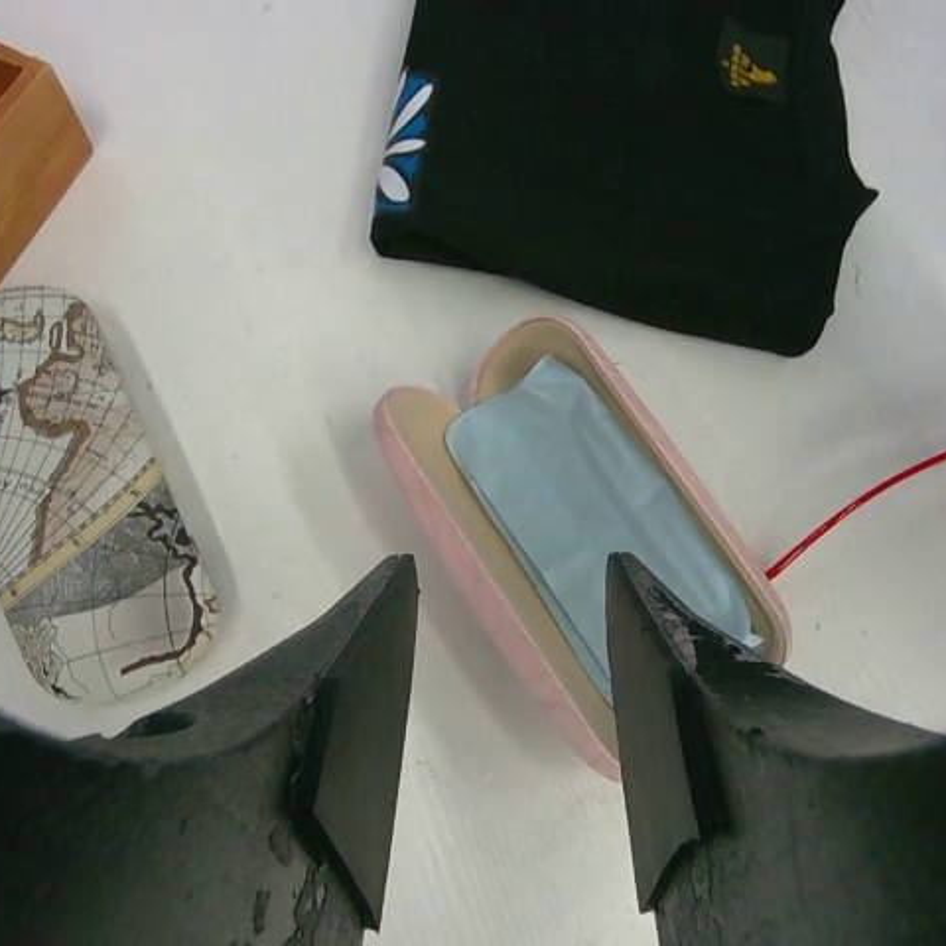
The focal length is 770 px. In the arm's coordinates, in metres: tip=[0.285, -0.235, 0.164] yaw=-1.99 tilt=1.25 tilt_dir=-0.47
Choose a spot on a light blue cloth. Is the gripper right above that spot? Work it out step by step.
Light blue cloth: pixel (550, 462)
Where the gripper would land: (457, 664)
Offset right in the picture ≈ 0.033 m
Offset up in the picture ≈ 0.075 m
Picture right, in the arm's axes = (cos(yaw), sin(yaw)) = (cos(-1.99), sin(-1.99)) = (-0.407, -0.913)
Picture up, in the arm's axes = (-sin(yaw), cos(yaw)) = (0.913, -0.407)
Move = offset right × picture right + offset up × picture up = 0.033 × (-0.407, -0.913) + 0.075 × (0.913, -0.407) = (0.055, -0.061) m
New position = tip + move = (0.285, -0.235) + (0.055, -0.061) = (0.340, -0.296) m
Length of the move = √(0.055² + (-0.061)²) = 0.082 m
Lined up (within 0.02 m)? 0.082 ≥ 0.02, so no
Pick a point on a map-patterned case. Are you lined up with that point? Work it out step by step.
Map-patterned case: pixel (85, 542)
Where the gripper would land: (457, 664)
Offset right in the picture ≈ -0.123 m
Offset up in the picture ≈ 0.032 m
Picture right, in the arm's axes = (cos(yaw), sin(yaw)) = (cos(-1.99), sin(-1.99)) = (-0.407, -0.913)
Picture up, in the arm's axes = (-sin(yaw), cos(yaw)) = (0.913, -0.407)
Move = offset right × picture right + offset up × picture up = -0.123 × (-0.407, -0.913) + 0.032 × (0.913, -0.407) = (0.079, 0.099) m
New position = tip + move = (0.285, -0.235) + (0.079, 0.099) = (0.364, -0.136) m
Length of the move = √(0.079² + 0.099²) = 0.127 m
Lined up (within 0.02 m)? 0.127 ≥ 0.02, so no
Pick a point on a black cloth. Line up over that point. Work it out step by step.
Black cloth: pixel (637, 158)
Where the gripper would land: (457, 664)
Offset right in the picture ≈ 0.075 m
Offset up in the picture ≈ 0.221 m
Picture right, in the arm's axes = (cos(yaw), sin(yaw)) = (cos(-1.99), sin(-1.99)) = (-0.407, -0.913)
Picture up, in the arm's axes = (-sin(yaw), cos(yaw)) = (0.913, -0.407)
Move = offset right × picture right + offset up × picture up = 0.075 × (-0.407, -0.913) + 0.221 × (0.913, -0.407) = (0.171, -0.158) m
New position = tip + move = (0.285, -0.235) + (0.171, -0.158) = (0.456, -0.393) m
Length of the move = √(0.171² + (-0.158)²) = 0.233 m
Lined up to begin with (within 0.02 m)? 0.233 ≥ 0.02, so no
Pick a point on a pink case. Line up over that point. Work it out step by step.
Pink case: pixel (414, 414)
Where the gripper would land: (457, 664)
Offset right in the picture ≈ -0.019 m
Offset up in the picture ≈ 0.085 m
Picture right, in the arm's axes = (cos(yaw), sin(yaw)) = (cos(-1.99), sin(-1.99)) = (-0.407, -0.913)
Picture up, in the arm's axes = (-sin(yaw), cos(yaw)) = (0.913, -0.407)
Move = offset right × picture right + offset up × picture up = -0.019 × (-0.407, -0.913) + 0.085 × (0.913, -0.407) = (0.085, -0.017) m
New position = tip + move = (0.285, -0.235) + (0.085, -0.017) = (0.370, -0.252) m
Length of the move = √(0.085² + (-0.017)²) = 0.087 m
Lined up to begin with (within 0.02 m)? 0.087 ≥ 0.02, so no
